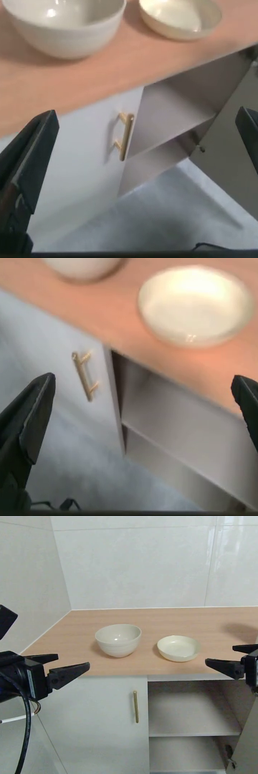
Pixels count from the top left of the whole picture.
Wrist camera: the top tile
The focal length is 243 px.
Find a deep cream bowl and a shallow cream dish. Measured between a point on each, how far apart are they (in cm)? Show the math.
Deep cream bowl: at (62, 20), depth ≈ 36.2 cm
Shallow cream dish: at (181, 12), depth ≈ 44.7 cm
Gap across the image ≈ 20.2 cm
Depth gap = 44.7 − 36.2 = 8.5 cm
Distance = √(gap across the image² + depth gap²) = √(20.2² + 8.5²) = 21.9 cm
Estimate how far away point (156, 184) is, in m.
1.099
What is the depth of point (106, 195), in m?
0.741
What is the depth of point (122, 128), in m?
0.449
